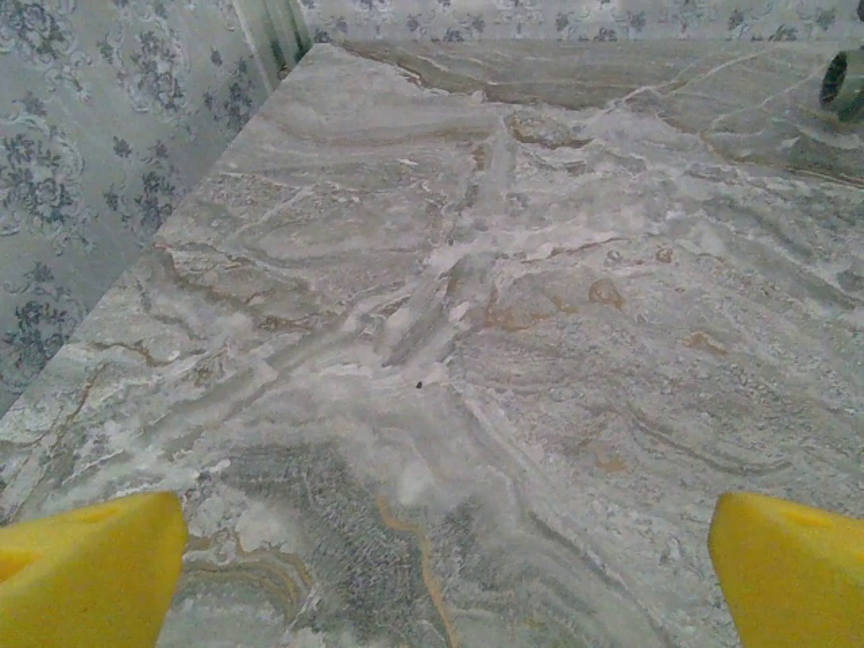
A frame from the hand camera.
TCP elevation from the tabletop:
78 millimeters.
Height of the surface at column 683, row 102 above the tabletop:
0 millimeters.
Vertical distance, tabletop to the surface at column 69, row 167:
24 millimeters.
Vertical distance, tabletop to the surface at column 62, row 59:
66 millimeters.
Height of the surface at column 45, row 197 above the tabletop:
21 millimeters.
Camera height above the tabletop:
172 millimeters.
